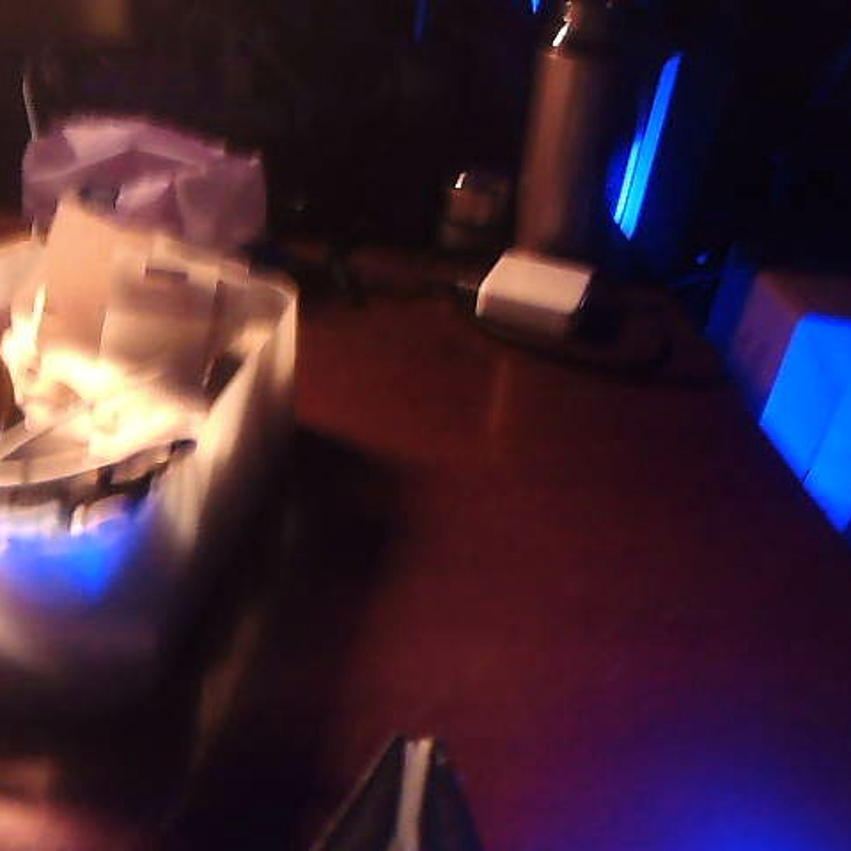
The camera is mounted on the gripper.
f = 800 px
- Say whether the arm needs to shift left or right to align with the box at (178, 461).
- Confirmed: left.
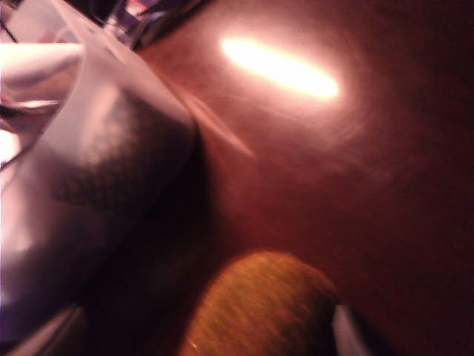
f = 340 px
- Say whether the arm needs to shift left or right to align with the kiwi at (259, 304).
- Confirmed: right.
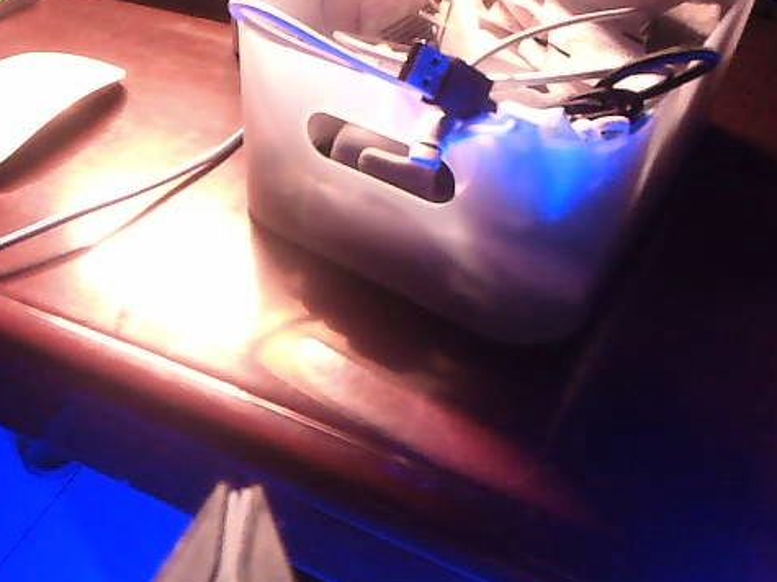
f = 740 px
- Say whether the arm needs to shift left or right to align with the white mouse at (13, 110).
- Confirmed: left.
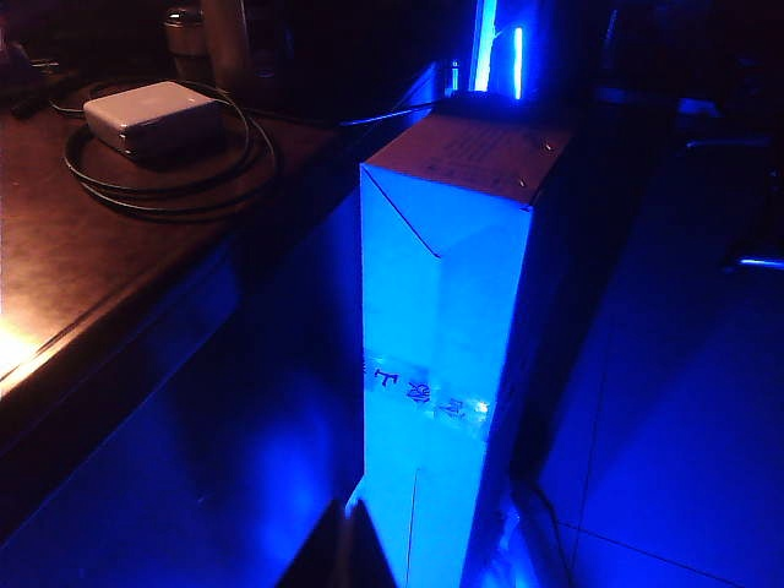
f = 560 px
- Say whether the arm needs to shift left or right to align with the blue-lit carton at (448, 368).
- Confirmed: right.
